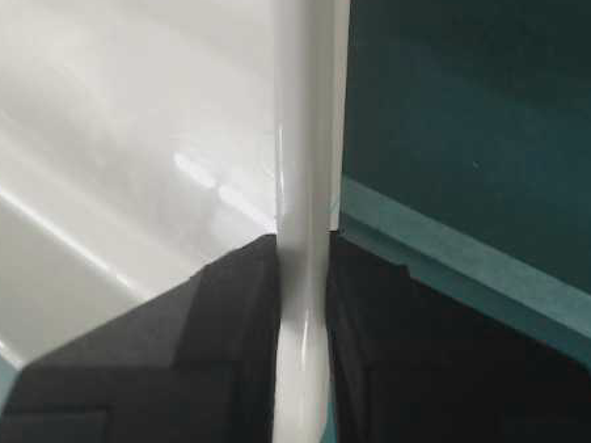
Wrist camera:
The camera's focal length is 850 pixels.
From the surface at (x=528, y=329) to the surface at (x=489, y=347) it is 13.1 centimetres.
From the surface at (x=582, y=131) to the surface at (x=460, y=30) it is 3.6 centimetres.
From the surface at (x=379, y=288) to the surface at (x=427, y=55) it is 10.5 centimetres.
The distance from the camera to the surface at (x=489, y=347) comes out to 9.3 centimetres.
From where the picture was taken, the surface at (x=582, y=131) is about 18.9 centimetres away.
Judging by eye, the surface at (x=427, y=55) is 20.4 centimetres from the camera.
